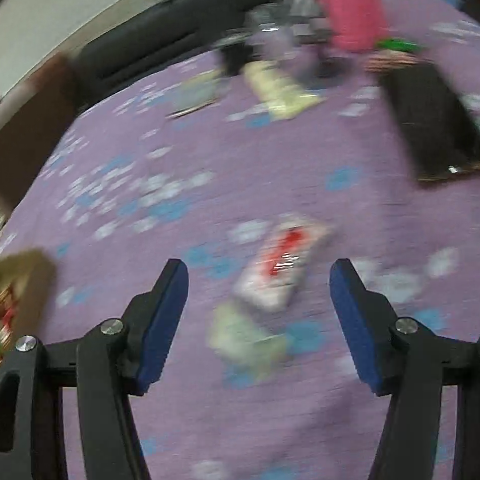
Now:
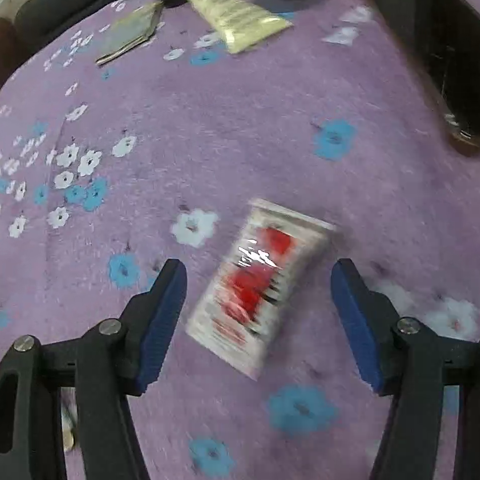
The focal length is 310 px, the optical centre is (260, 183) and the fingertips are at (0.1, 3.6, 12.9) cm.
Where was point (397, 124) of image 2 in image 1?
[383, 168]
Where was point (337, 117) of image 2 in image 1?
[344, 164]
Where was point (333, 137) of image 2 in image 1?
[340, 178]
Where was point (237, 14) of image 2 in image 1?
[281, 91]
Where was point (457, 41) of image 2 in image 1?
[431, 109]
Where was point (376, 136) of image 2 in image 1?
[368, 177]
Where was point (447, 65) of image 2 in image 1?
[422, 127]
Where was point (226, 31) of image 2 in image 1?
[273, 102]
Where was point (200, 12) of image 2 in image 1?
[254, 85]
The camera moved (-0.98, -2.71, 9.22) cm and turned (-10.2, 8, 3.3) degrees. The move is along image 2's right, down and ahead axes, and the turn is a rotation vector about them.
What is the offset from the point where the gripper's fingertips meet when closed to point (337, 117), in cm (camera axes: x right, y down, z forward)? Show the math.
Match in image 1: (344, 164)
Lens distortion: small
Corrected for the turn = (344, 164) rotated by (10.2, -8, -3.3) degrees = (298, 105)
Shift in x = 298 − 337 = -39 px
Pixels from centre = 298 − 260 = 38 px
Depth = (focal length × move right − pixels from centre × move ahead) ÷ shift = (310 × (-0.98) − 38 × 9.22) ÷ (-39) = (-303.8 − 350.36) ÷ (-39) = -654.16 ÷ (-39) = 16.8 cm
Right of the camera ≈ 4.4 cm
Down from the camera ≈ -3.8 cm
From the fingertips = (right, down, depth) − fingertips = (4.4, -3.8, 16.8) − (0.1, 3.6, 12.9) = (4.3, -7.4, 3.9) cm
Between the fingers? no
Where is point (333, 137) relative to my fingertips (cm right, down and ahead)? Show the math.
Match in image 1: (340, 178)
Lens distortion: small
Corrected for the turn = (340, 178) rotated by (10.2, -8, -3.3) degrees = (294, 119)
Shift in x = 294 − 333 = -39 px
Pixels from centre = 294 − 260 = 34 px
Depth = (focal length × move right − pixels from centre × move ahead) ÷ shift = (310 × (-0.98) − 34 × 9.22) ÷ (-39) = (-303.8 − 313.48) ÷ (-39) = -617.28 ÷ (-39) = 15.8 cm
Right of the camera = (x − centre x) × depth ÷ focal length = (333 − 260) × 15.8 ÷ 310 = 3.7 cm
Down from the camera = (y − centre y) × depth ÷ focal length = (137 − 183) × 15.8 ÷ 310 = -2.3 cm
From the fingertips = (right, down, depth) − fingertips = (3.7, -2.3, 15.8) − (0.1, 3.6, 12.9) = (3.6, -5.9, 2.9) cm
Between the fingers? no
